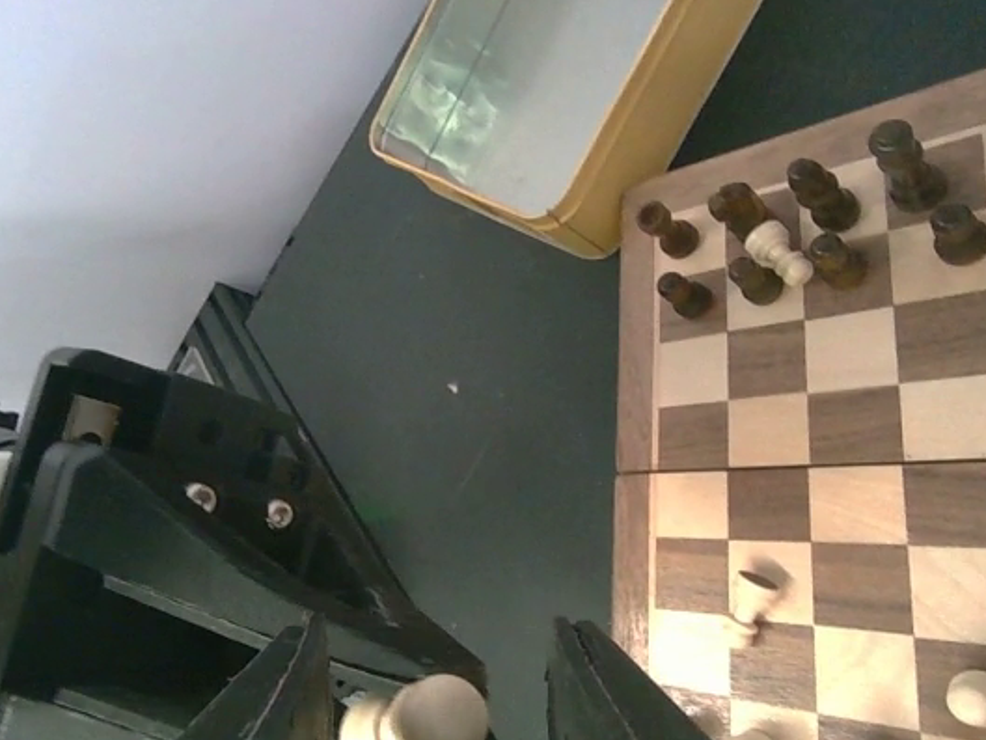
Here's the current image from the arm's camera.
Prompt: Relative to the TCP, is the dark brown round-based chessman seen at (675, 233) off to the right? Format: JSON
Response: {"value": true}

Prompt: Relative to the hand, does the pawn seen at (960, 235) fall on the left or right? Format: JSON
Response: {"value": "right"}

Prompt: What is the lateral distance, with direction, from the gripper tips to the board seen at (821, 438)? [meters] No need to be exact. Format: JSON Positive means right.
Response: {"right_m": 0.15}

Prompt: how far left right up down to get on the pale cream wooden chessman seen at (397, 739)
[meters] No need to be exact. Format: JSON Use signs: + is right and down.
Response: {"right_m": -0.01, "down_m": 0.01}

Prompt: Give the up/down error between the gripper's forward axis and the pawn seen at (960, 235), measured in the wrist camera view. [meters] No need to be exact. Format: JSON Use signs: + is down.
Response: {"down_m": -0.02}

